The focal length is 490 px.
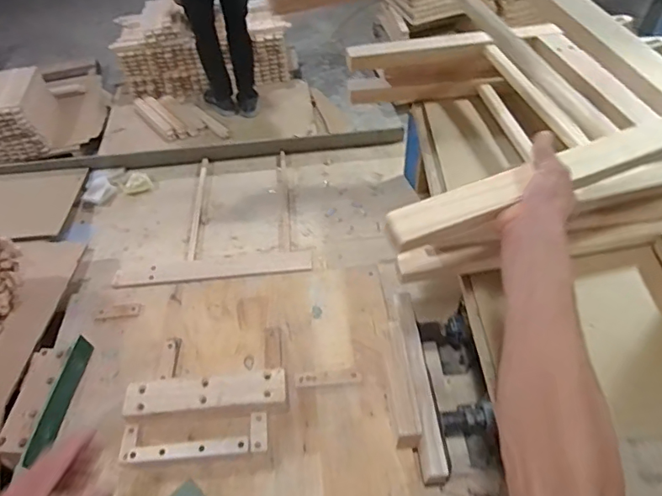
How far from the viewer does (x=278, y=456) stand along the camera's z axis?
0.733m

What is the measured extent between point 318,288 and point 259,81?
1.930 metres

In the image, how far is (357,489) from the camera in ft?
2.307

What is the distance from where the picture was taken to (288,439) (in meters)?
0.749

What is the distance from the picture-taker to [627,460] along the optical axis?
56.9cm

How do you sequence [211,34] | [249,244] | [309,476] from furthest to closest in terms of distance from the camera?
[211,34]
[249,244]
[309,476]

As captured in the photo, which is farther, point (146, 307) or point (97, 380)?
point (146, 307)

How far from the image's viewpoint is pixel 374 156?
1.216 meters

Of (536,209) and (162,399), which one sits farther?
(162,399)

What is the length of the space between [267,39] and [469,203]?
7.490 feet

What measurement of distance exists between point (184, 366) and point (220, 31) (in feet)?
6.364

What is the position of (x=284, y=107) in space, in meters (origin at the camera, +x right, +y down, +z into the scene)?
(-0.244, -0.736, 2.550)

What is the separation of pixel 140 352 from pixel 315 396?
31.7 cm

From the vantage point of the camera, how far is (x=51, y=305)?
2.838 feet

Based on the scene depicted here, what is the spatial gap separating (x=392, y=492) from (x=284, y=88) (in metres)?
2.275

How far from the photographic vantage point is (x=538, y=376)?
0.423m

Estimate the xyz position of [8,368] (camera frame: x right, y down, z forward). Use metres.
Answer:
(-0.531, 0.199, 0.783)

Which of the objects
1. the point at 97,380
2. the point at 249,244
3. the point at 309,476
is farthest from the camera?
the point at 249,244

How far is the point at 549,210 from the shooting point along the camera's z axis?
0.496 metres

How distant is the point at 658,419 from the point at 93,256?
3.340 feet

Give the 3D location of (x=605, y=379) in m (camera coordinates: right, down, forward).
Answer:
(0.338, 0.162, 0.622)

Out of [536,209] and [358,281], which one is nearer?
[536,209]

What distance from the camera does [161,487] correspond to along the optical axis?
2.317 feet
